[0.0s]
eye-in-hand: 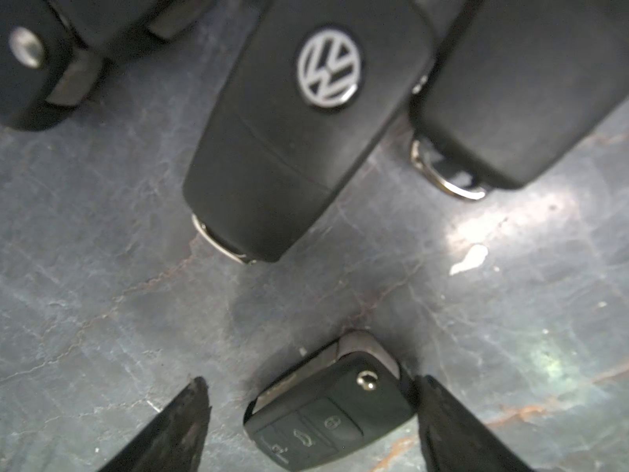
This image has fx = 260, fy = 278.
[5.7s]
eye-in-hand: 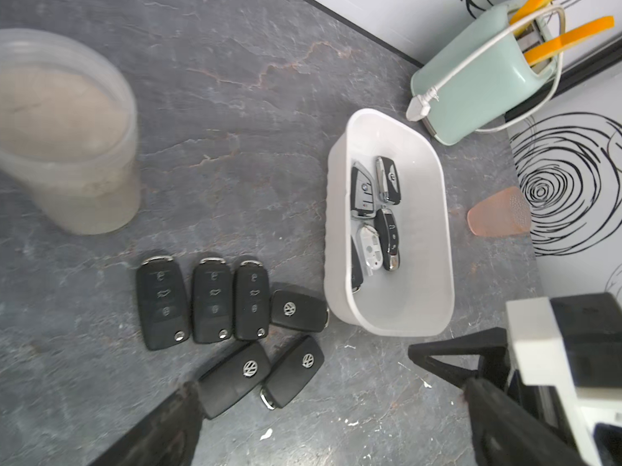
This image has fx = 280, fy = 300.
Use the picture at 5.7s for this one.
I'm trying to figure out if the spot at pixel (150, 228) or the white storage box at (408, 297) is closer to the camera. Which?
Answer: The spot at pixel (150, 228).
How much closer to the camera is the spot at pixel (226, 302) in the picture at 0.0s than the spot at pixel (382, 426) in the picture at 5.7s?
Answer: 223 millimeters.
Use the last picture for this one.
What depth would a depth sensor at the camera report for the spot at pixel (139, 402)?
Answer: About 225 millimeters.
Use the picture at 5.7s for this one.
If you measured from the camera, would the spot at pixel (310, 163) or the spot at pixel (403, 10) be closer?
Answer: The spot at pixel (310, 163).
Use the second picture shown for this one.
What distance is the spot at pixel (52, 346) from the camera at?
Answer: About 211 millimeters.
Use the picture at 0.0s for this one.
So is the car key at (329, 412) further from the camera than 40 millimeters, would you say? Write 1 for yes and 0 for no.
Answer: 1
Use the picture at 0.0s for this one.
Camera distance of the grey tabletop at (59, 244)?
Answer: About 94 millimeters.
